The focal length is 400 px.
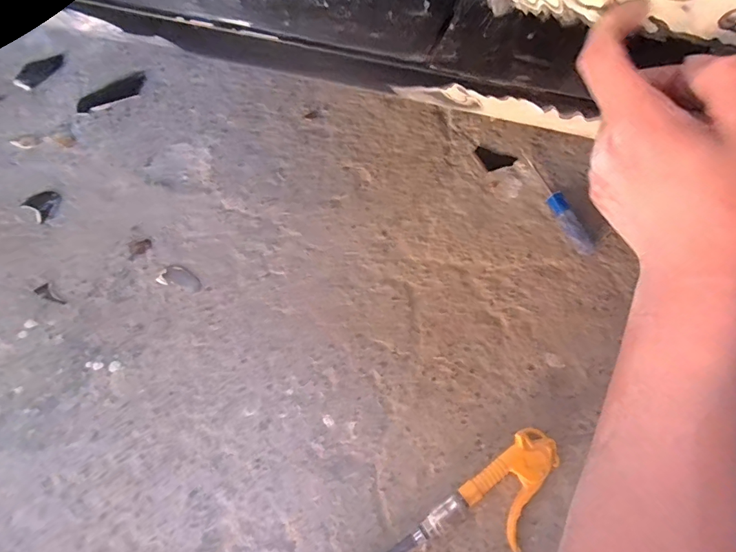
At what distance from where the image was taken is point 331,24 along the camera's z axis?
0.27m

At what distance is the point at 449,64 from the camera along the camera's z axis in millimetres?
282

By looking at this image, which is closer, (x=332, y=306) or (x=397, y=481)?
(x=397, y=481)

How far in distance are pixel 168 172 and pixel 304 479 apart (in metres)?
0.47

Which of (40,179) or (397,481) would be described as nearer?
(397,481)

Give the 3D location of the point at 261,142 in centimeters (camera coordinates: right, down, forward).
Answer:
(-16.6, -20.8, 61.1)

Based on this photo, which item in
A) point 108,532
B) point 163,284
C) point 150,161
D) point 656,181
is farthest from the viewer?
point 150,161

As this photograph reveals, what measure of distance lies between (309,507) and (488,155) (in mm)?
546

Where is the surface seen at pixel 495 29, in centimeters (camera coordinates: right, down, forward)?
(7.9, -15.3, 24.1)

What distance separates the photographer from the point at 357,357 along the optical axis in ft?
1.66

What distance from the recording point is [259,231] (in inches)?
22.13

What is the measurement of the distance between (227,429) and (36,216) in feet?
1.35

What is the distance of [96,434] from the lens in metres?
0.47

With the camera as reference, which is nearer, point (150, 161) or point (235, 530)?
point (235, 530)

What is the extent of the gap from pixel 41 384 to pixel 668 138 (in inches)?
25.41

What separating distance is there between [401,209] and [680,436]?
1.484 ft

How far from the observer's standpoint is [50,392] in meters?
0.48

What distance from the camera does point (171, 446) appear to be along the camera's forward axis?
466 millimetres

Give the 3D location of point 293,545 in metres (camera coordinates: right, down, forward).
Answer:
(-0.081, 0.293, 0.436)

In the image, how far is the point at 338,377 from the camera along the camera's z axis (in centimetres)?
49.7

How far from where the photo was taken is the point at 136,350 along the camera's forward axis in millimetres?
502

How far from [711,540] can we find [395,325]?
14.75 inches

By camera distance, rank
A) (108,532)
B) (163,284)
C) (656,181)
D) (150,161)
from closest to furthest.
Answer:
(656,181)
(108,532)
(163,284)
(150,161)
